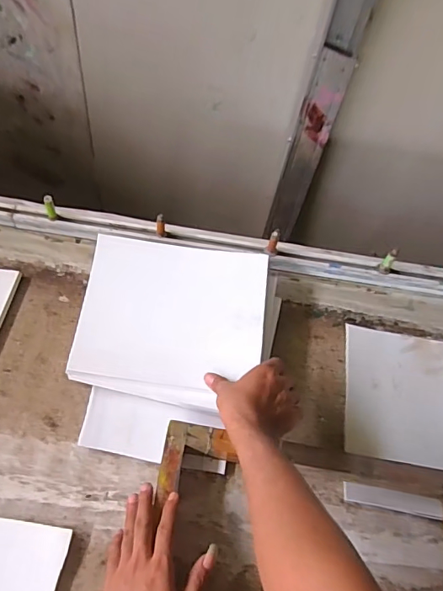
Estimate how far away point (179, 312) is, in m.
0.691
